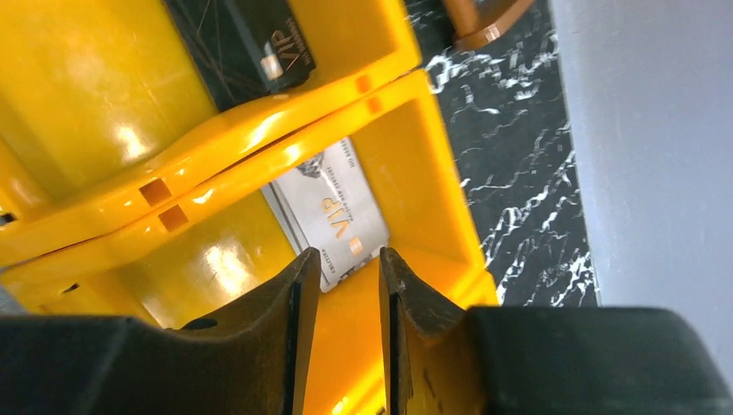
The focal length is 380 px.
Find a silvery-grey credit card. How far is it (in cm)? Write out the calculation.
Position in the image: (319, 198)
Opposite edges: (291, 242), (371, 192)
Apparent span = sqrt((371 - 291)**2 + (242 - 192)**2) = 94 px
Actual span ~ 6.0 cm
Distance from the camera = focal length * actual span / apparent span = 380 * 6.0 / 94 = 24.3 cm
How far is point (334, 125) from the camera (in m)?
0.142
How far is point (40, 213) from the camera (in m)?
0.121
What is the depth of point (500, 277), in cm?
36.0
